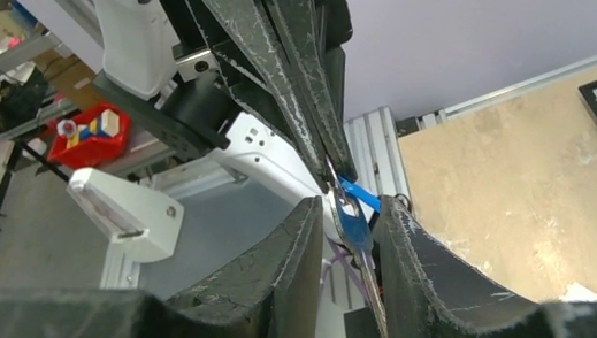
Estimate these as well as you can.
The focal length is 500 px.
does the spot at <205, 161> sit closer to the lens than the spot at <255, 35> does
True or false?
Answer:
false
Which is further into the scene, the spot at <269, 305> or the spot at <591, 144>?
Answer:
the spot at <591, 144>
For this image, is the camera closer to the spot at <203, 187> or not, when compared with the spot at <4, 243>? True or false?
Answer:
true
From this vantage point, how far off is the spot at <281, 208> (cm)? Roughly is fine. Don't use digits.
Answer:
eighty-six centimetres
